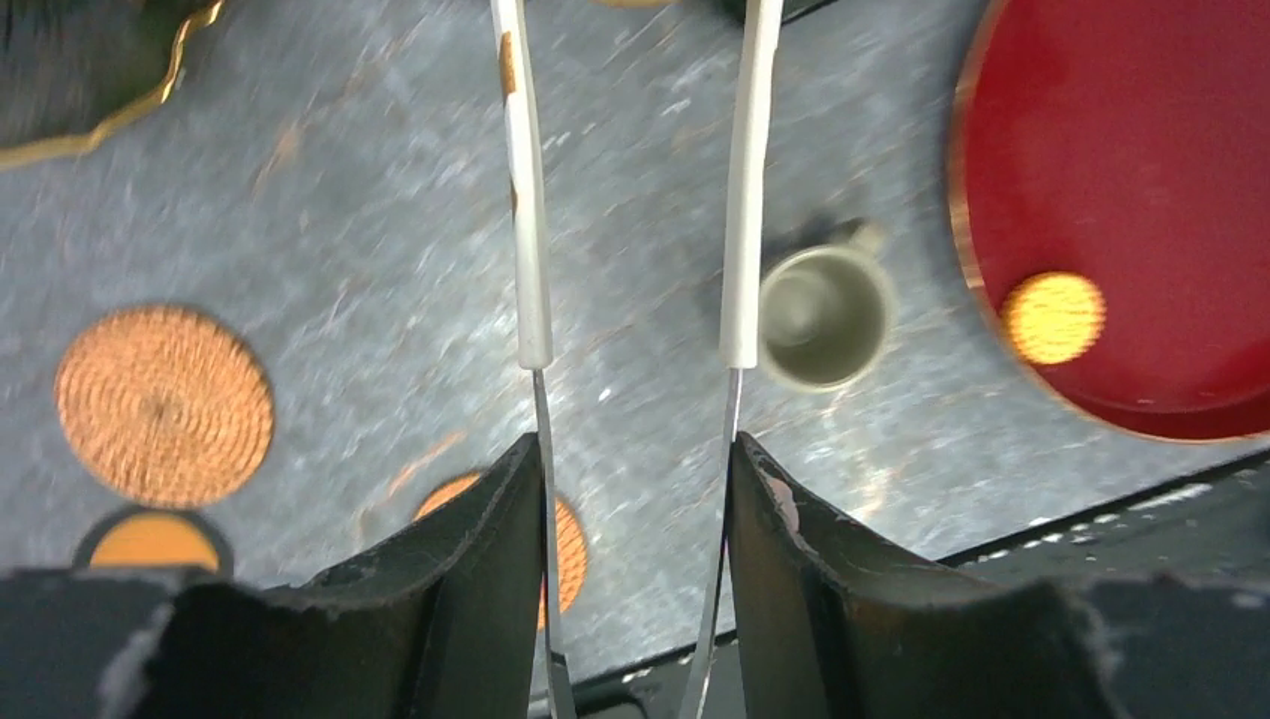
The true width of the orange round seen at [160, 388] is 10.8 centimetres.
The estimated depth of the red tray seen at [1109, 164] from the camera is 33.3 centimetres.
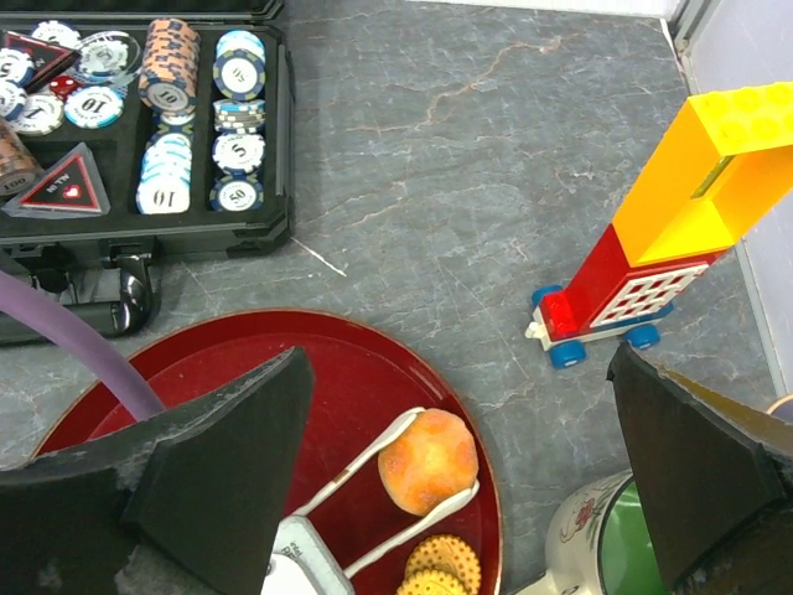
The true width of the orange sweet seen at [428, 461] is 6.3 centimetres.
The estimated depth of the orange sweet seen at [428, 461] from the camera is 33.2 centimetres.
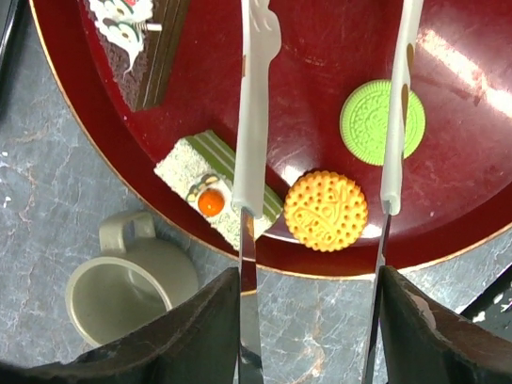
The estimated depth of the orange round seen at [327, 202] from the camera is 23.2 centimetres.
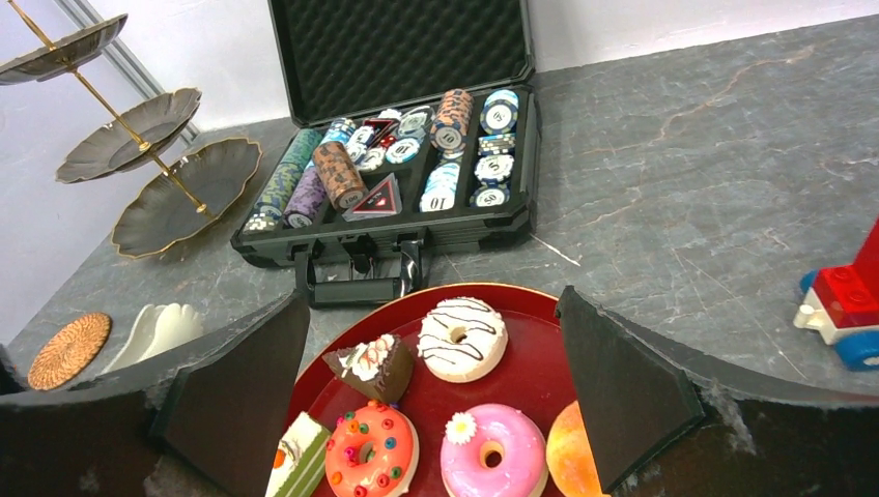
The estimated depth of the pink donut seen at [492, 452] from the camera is 28.9 centimetres.
